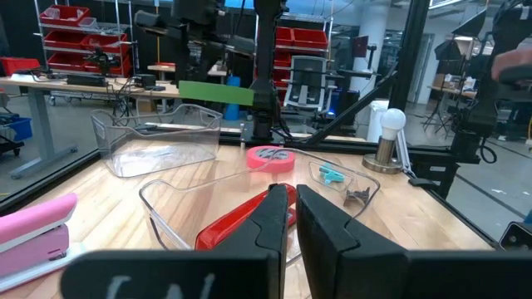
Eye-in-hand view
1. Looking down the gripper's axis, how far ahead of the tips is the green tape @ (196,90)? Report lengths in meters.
0.340 m.
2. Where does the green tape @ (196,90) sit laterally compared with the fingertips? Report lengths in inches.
Left 5.0 in.
